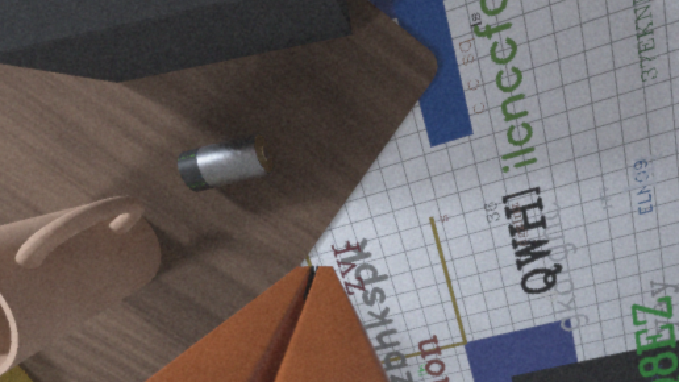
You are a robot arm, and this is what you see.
Input: Which ways, and how much each, should the gripper shift so its fingertips land on the battery at (x=225, y=162)? Roughly is fine.
Output: left 3 inches / up 0 inches / forward 4 inches
Input: Which ways, and how much each, should the gripper shift so its fingertips land on the mug at (x=46, y=283)? Roughly is fine.
Output: left 5 inches / down 1 inch / forward 1 inch
Input: Which ways, and how much each, should the gripper shift so its fingertips land on point (x=638, y=326)? Roughly is fine.
Output: right 8 inches / down 4 inches / forward 4 inches
